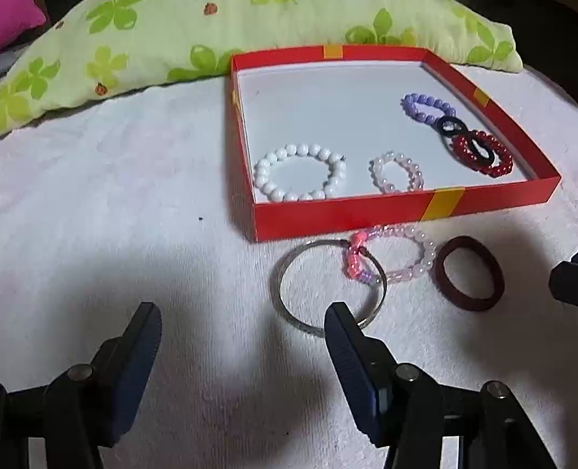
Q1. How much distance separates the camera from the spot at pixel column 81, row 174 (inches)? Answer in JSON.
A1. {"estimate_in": 10.1}

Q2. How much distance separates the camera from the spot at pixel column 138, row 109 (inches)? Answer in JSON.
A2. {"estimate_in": 13.1}

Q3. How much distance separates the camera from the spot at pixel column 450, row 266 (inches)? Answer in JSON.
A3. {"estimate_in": 7.6}

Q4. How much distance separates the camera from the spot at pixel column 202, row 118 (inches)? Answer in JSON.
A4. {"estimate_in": 12.2}

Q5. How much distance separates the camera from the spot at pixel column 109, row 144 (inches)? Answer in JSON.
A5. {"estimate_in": 11.2}

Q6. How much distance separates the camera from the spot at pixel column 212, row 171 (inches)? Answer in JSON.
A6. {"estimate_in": 10.0}

